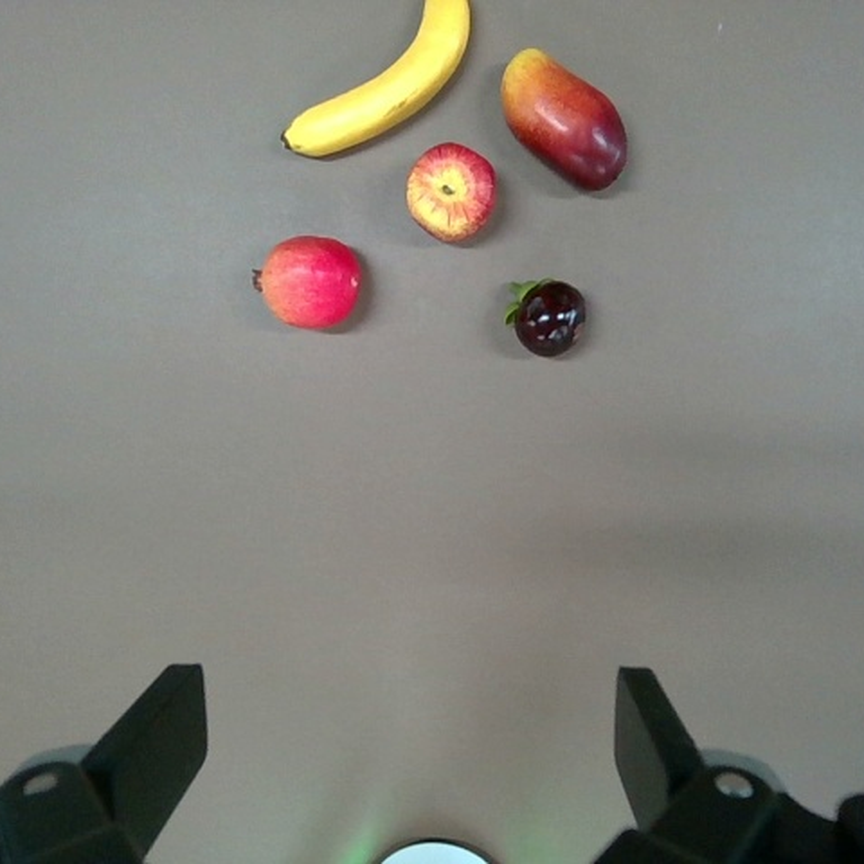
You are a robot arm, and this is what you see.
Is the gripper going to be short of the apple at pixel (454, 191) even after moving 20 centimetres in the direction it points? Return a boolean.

true

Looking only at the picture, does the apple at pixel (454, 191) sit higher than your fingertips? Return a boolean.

True.

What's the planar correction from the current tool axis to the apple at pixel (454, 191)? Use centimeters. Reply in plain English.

1.0 centimetres to the right and 21.8 centimetres up to line up with the apple at pixel (454, 191).

